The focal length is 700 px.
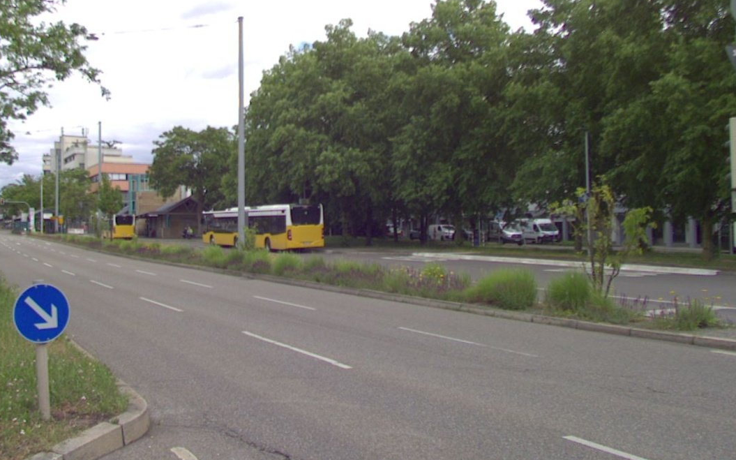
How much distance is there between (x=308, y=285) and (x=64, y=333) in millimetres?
11656

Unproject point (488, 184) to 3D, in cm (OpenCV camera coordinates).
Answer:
(699, -267, 4354)

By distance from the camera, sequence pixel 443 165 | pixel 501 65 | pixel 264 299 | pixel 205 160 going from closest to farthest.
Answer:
pixel 264 299 → pixel 501 65 → pixel 443 165 → pixel 205 160

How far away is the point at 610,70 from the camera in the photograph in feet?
111

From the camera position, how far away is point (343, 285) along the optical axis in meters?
20.4

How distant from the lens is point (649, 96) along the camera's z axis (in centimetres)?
3300

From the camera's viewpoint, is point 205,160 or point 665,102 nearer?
point 665,102

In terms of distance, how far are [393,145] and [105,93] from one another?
34052 millimetres

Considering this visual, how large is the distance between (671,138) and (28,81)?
2825cm

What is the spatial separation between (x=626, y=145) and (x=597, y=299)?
21.2m

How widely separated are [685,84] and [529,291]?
1816cm

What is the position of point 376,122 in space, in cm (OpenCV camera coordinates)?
(44, -678, 4579)

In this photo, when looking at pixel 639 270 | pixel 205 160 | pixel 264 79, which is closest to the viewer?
pixel 639 270

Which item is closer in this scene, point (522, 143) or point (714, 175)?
point (714, 175)

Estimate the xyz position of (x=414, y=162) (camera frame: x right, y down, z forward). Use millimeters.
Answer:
(2663, -3911, 42749)

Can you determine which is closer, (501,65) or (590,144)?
(590,144)

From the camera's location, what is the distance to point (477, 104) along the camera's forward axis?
40.5 m

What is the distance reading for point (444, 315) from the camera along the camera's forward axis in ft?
51.8

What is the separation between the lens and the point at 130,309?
47.0 feet

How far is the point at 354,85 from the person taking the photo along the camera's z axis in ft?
155

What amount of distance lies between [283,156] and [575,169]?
780 inches

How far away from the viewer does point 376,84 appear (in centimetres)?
4706

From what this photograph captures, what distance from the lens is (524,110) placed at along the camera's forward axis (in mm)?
37519
